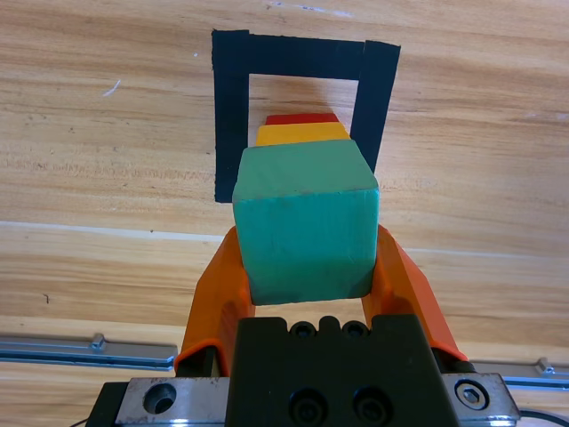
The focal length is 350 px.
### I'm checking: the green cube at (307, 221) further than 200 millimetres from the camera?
no

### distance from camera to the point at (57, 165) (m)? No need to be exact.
0.22 metres

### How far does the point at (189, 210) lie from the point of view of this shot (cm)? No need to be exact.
24 centimetres

